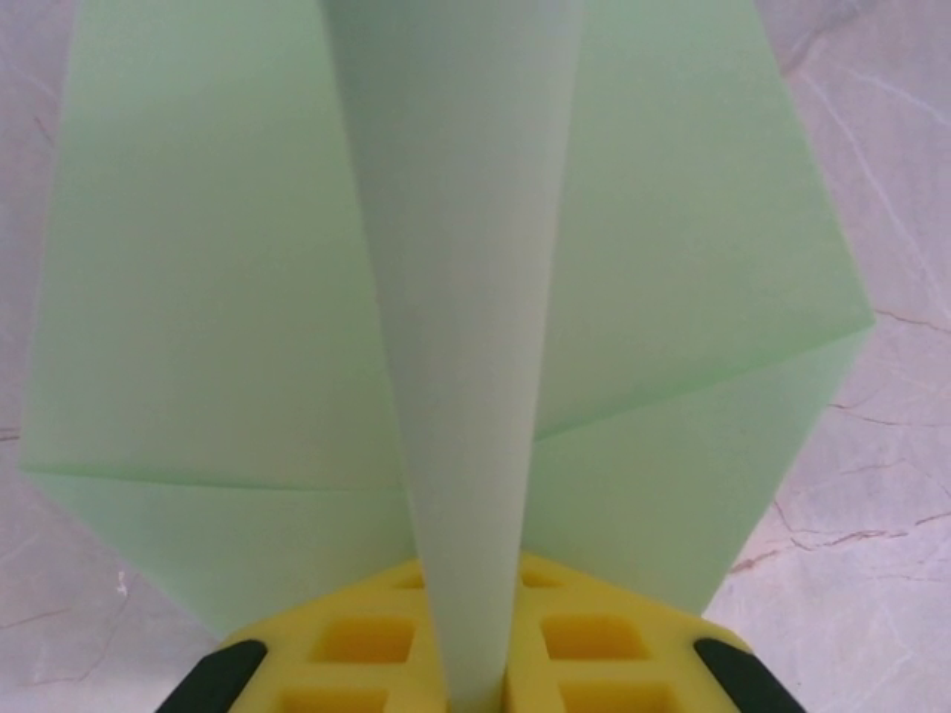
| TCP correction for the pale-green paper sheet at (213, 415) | Left: 0.04 m; up: 0.03 m |
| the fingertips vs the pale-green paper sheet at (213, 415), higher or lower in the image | Lower |
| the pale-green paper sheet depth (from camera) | 0.08 m |
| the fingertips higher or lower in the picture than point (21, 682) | Higher |
